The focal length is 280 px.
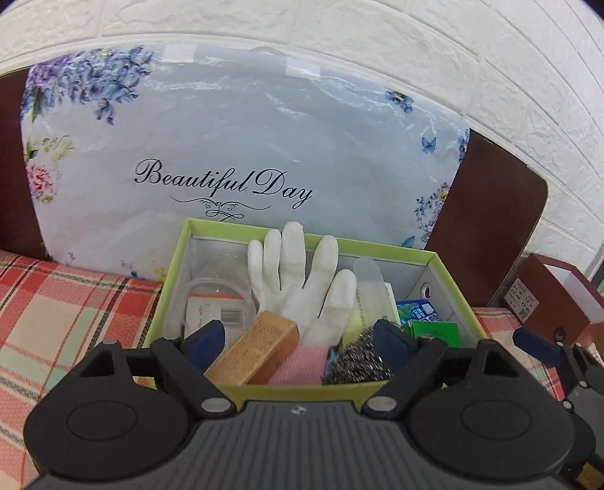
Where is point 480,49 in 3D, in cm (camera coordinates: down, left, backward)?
(-22.9, -20.3, -19.6)

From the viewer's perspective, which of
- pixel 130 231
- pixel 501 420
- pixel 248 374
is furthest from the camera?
pixel 130 231

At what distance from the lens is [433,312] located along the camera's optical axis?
0.889 feet

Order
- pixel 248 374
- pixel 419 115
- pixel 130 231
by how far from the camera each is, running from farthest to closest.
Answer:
pixel 130 231 → pixel 419 115 → pixel 248 374

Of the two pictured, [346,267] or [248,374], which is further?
[346,267]

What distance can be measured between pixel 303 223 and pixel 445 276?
0.554 feet

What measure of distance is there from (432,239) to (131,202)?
0.341m

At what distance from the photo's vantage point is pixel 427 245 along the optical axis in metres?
0.320

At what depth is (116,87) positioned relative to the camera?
17.6 centimetres

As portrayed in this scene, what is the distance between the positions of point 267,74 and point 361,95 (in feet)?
0.271

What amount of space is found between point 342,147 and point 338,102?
4.3cm

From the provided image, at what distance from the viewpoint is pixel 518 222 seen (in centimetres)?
31.5

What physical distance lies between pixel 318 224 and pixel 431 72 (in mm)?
204

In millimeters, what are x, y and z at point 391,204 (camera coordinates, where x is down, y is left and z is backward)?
(-53, -98, -279)

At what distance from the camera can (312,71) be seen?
200 millimetres

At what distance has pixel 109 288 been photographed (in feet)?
0.883

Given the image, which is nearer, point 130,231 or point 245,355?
point 245,355

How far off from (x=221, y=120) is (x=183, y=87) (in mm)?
46

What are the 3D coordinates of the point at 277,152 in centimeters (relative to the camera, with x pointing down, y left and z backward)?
(-9.1, 1.8, -23.7)

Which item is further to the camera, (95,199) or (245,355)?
(95,199)

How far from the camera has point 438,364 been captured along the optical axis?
0.077 metres

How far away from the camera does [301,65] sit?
19.7 centimetres

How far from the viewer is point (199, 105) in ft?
0.666
